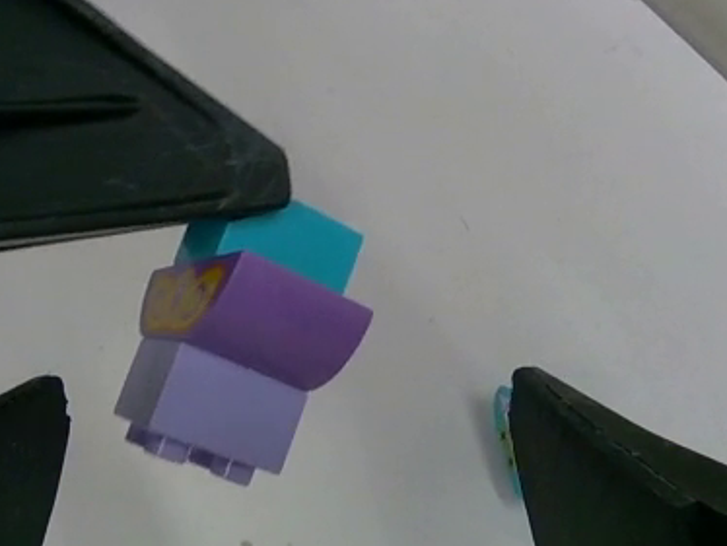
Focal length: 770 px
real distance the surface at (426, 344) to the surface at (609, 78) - 29 cm
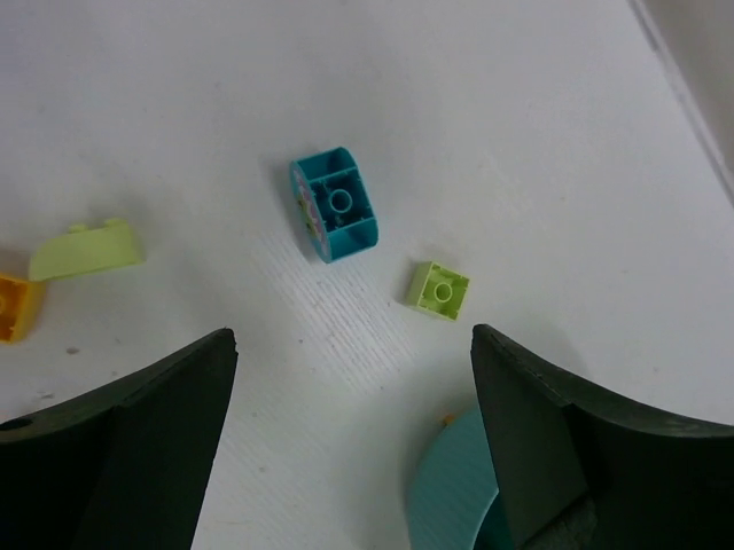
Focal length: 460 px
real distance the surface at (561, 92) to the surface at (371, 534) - 36 cm
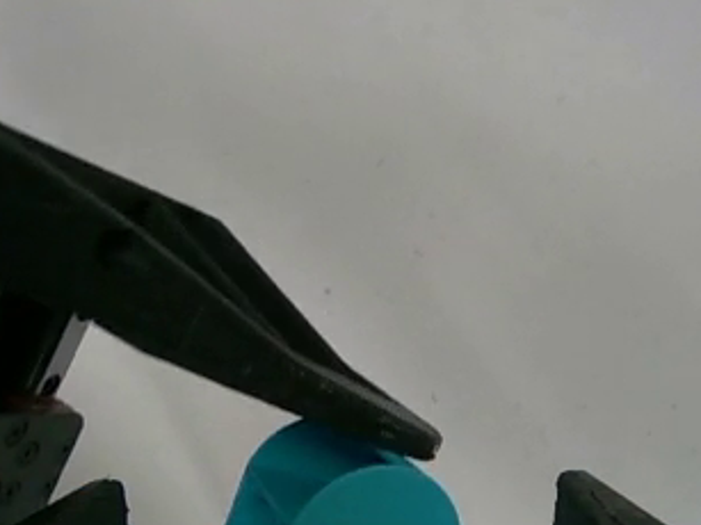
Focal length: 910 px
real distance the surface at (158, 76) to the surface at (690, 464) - 37 cm
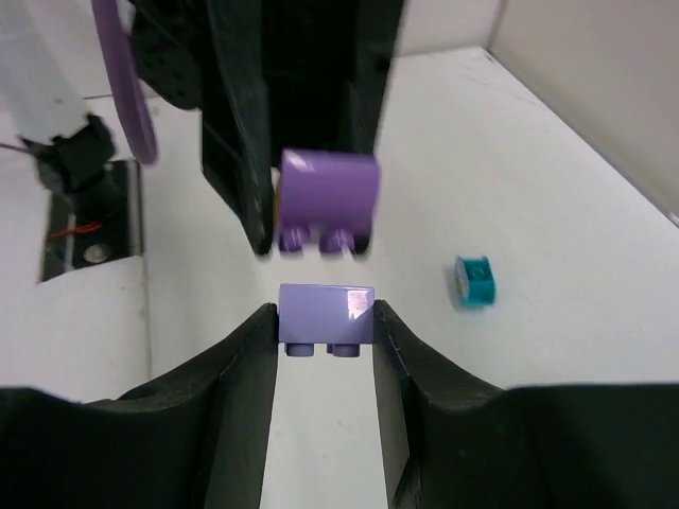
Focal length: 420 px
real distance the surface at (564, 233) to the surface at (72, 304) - 63 cm
